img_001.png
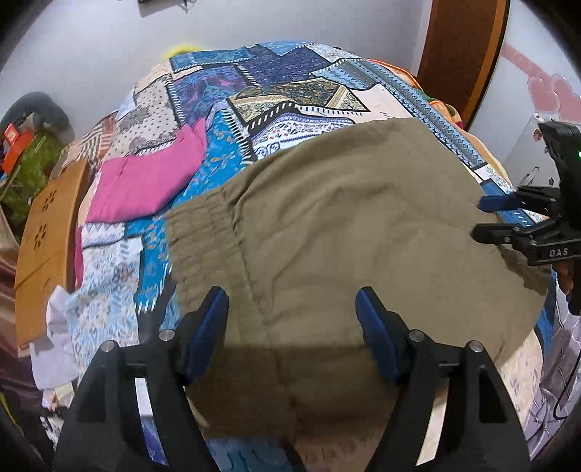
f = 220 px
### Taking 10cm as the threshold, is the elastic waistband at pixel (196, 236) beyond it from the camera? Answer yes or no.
yes

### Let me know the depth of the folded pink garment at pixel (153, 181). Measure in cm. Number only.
30.3

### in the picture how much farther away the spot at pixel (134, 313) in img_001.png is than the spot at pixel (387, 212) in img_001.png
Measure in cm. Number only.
5.0

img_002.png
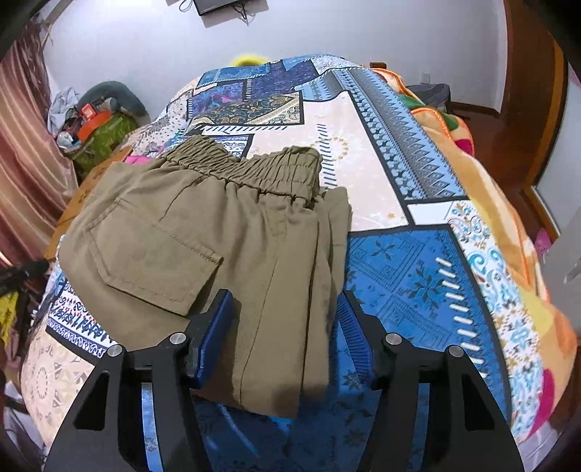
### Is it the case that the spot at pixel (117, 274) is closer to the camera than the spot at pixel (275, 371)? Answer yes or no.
no

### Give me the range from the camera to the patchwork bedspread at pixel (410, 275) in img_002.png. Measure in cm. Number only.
14.2

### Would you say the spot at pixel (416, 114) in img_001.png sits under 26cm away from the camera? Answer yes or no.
no

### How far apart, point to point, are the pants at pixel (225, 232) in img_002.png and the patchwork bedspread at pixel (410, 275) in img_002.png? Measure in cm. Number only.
13.1

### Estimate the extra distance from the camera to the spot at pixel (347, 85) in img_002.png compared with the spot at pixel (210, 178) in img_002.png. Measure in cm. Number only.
16.7

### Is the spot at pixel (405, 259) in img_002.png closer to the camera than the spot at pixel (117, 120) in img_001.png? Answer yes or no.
yes

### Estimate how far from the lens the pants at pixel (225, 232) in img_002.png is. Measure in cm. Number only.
13.9

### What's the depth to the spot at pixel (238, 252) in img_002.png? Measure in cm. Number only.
13.3

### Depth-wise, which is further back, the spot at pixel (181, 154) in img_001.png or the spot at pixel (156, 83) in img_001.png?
spot at pixel (156, 83) in img_001.png

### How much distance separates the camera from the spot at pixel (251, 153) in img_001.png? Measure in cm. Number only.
22.6

